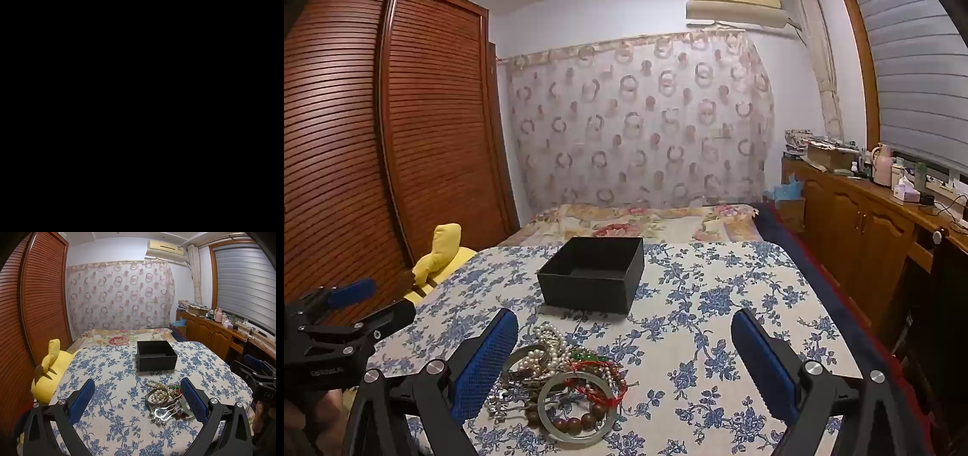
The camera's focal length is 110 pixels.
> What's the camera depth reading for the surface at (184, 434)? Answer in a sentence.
The camera's distance to the surface at (184, 434) comes out to 0.15m.
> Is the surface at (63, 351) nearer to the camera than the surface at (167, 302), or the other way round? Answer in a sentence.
Of the two, the surface at (167, 302) and the surface at (63, 351), the one nearest the camera is the surface at (63, 351).
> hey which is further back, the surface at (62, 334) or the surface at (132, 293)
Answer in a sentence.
Between the surface at (62, 334) and the surface at (132, 293), the one lying at greater depth is the surface at (132, 293).
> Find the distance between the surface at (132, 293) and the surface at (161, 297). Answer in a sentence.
Measured in 3D, the distance from the surface at (132, 293) to the surface at (161, 297) is 0.63m.
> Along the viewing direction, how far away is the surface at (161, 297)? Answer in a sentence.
The distance from the camera to the surface at (161, 297) is 2.06m.
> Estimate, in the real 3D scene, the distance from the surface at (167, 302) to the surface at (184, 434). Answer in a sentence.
The surface at (167, 302) and the surface at (184, 434) sit about 2.37m from each other.
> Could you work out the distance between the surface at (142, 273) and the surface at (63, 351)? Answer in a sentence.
The direct distance between the surface at (142, 273) and the surface at (63, 351) works out to 2.06m.
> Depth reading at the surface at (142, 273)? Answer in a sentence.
The surface at (142, 273) has a depth from the camera of 1.78m.
